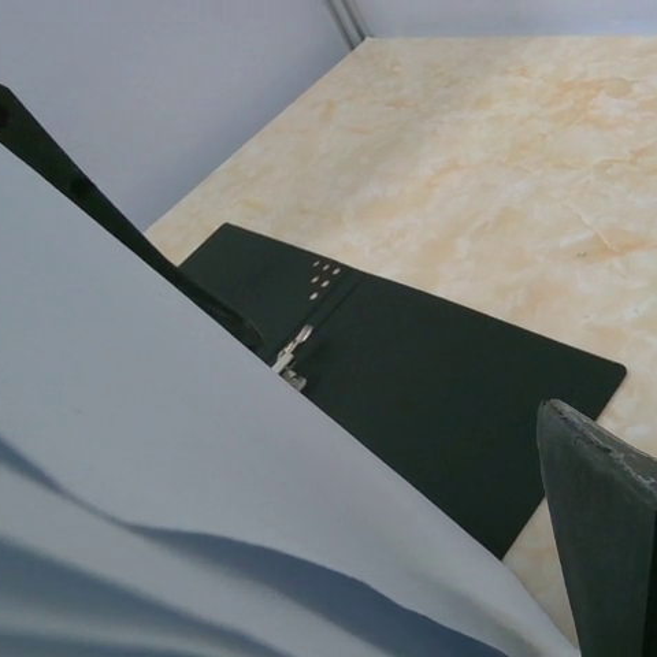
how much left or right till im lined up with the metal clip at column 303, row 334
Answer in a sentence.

The arm's lateral step to align the jaws with the metal clip at column 303, row 334 is 3.1 inches to the left.

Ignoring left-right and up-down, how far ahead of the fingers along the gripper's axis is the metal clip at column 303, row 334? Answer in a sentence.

The forward offset of the metal clip at column 303, row 334 from the gripper's fingertips along the gripper's axis is 8.8 inches.

